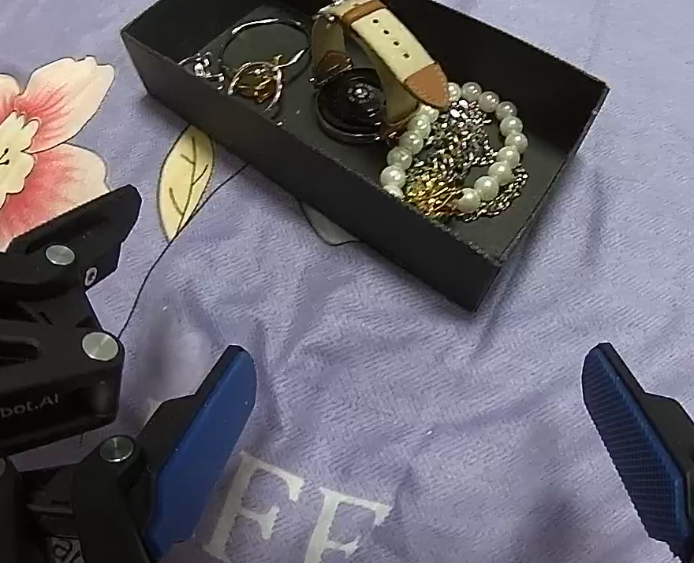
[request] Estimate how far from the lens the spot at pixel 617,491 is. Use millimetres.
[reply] Approx. 135 millimeters.
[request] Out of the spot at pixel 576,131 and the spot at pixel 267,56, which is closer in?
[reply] The spot at pixel 576,131.
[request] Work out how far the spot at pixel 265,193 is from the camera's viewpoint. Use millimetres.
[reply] Approx. 198 millimeters.
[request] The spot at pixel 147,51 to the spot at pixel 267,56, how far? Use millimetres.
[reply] Approx. 68 millimeters.
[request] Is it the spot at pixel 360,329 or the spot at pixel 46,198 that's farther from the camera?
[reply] The spot at pixel 46,198.
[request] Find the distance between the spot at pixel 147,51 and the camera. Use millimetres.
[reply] Approx. 182 millimeters.
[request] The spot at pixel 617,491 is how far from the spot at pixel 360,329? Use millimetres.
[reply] Approx. 107 millimeters.
